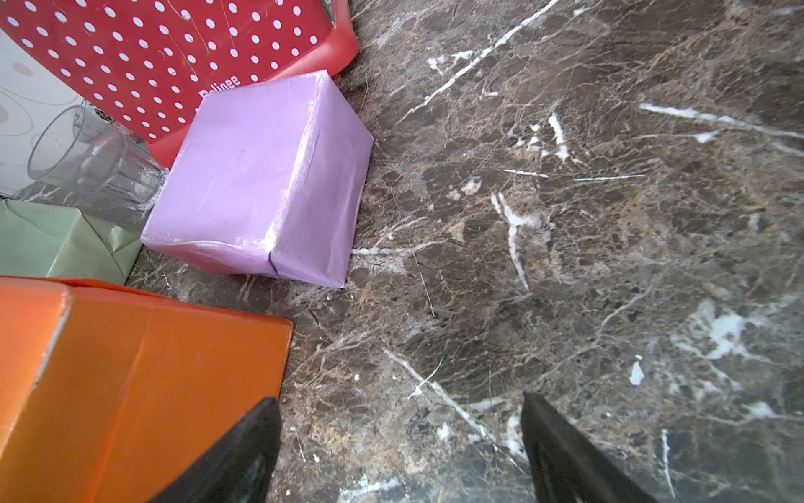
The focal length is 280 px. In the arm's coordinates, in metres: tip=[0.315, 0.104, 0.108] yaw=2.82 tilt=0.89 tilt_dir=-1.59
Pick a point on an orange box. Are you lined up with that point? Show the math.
Orange box: at (132, 372)
Going straight down, the gripper lands at: (454, 389)
Gap right in the picture ≈ -0.128 m
Gap up in the picture ≈ 0.009 m
Picture right, in the arm's axes = (cos(yaw), sin(yaw)) = (cos(2.82), sin(2.82)) = (-0.949, 0.316)
Picture up, in the arm's axes = (-sin(yaw), cos(yaw)) = (-0.316, -0.949)
Move = gap right × picture right + gap up × picture up = -0.128 × (-0.949, 0.316) + 0.009 × (-0.316, -0.949) = (0.119, -0.049) m
Target = tip + move = (0.315, 0.104) + (0.119, -0.049) = (0.434, 0.055) m
Length of the move = √(0.119² + (-0.049)²) = 0.129 m
Lined up (within 0.02 m)? 0.129 ≥ 0.02, so no
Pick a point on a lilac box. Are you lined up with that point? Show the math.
Lilac box: at (255, 210)
Going straight down, the gripper lands at: (454, 389)
Gap right in the picture ≈ -0.104 m
Gap up in the picture ≈ 0.097 m
Picture right, in the arm's axes = (cos(yaw), sin(yaw)) = (cos(2.82), sin(2.82)) = (-0.949, 0.316)
Picture up, in the arm's axes = (-sin(yaw), cos(yaw)) = (-0.316, -0.949)
Move = gap right × picture right + gap up × picture up = -0.104 × (-0.949, 0.316) + 0.097 × (-0.316, -0.949) = (0.068, -0.125) m
Target = tip + move = (0.315, 0.104) + (0.068, -0.125) = (0.383, -0.021) m
Length of the move = √(0.068² + (-0.125)²) = 0.142 m
Lined up (within 0.02 m)? 0.142 ≥ 0.02, so no
